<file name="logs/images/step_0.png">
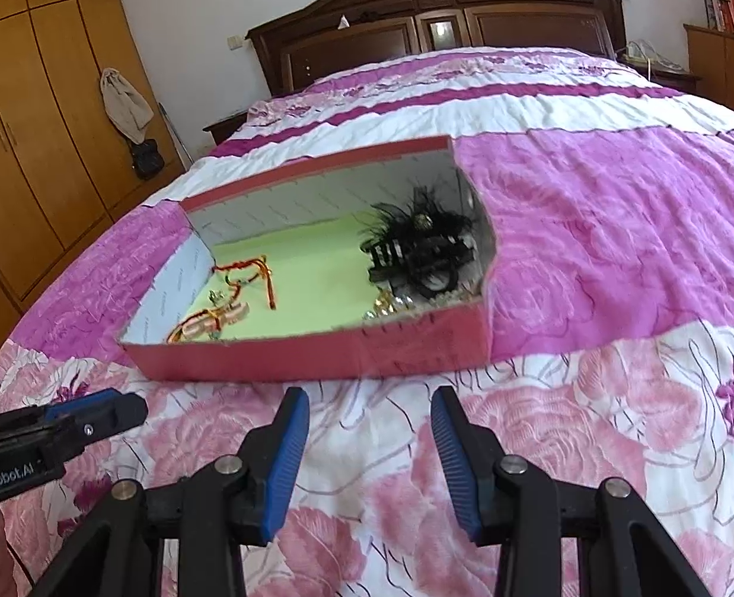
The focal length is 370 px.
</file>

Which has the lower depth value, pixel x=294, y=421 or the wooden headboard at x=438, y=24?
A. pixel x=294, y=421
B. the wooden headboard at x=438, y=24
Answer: A. pixel x=294, y=421
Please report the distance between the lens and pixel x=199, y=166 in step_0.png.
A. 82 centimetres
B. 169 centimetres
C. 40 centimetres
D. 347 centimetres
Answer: A. 82 centimetres
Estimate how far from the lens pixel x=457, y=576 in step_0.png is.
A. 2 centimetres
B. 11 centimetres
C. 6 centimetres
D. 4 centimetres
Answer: B. 11 centimetres
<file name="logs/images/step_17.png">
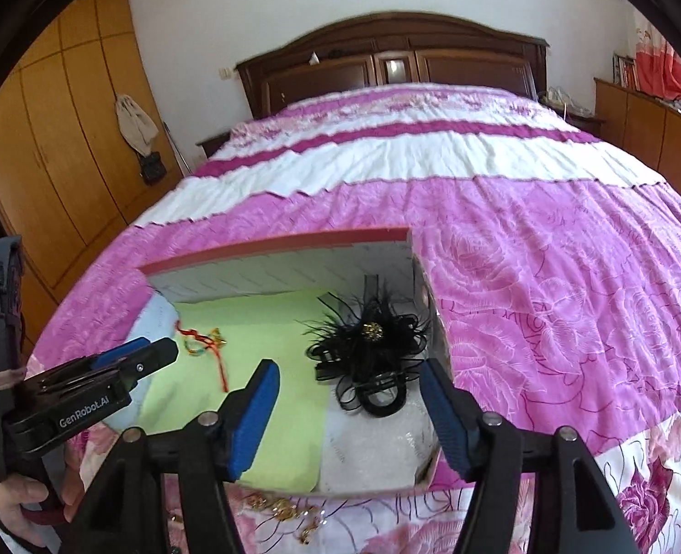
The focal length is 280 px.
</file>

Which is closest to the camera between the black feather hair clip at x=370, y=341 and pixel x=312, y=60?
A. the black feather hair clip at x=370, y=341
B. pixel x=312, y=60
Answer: A. the black feather hair clip at x=370, y=341
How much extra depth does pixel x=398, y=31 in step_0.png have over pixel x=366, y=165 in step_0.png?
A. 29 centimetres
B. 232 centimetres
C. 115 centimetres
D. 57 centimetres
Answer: C. 115 centimetres
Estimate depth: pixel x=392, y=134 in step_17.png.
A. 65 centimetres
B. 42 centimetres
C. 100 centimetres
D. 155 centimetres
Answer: A. 65 centimetres
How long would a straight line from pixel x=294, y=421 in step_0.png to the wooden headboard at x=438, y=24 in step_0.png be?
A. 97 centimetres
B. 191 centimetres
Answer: B. 191 centimetres
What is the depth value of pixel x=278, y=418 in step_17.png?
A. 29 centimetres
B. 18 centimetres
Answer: B. 18 centimetres
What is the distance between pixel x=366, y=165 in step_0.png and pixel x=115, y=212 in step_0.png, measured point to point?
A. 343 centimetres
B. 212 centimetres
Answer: B. 212 centimetres
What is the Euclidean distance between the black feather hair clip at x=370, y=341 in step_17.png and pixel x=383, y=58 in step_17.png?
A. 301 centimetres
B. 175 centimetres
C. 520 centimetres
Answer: B. 175 centimetres
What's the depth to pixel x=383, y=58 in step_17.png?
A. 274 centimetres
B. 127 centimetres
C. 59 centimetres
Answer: B. 127 centimetres
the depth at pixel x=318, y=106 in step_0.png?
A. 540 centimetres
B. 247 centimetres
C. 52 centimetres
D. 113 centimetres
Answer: D. 113 centimetres
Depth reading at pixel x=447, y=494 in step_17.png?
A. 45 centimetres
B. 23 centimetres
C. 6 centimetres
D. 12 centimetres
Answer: D. 12 centimetres
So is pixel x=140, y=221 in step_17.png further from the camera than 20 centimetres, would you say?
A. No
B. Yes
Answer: B. Yes
